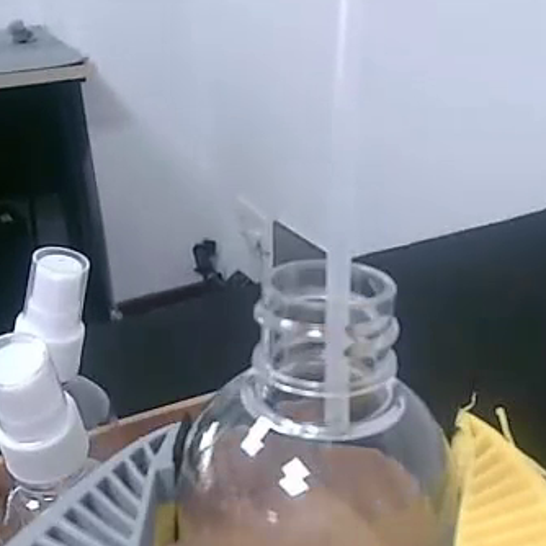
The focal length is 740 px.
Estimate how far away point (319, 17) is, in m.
1.236
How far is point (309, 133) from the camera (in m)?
1.354
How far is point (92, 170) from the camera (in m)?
1.740
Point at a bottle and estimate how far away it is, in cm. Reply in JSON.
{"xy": [317, 522], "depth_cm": 10.6}
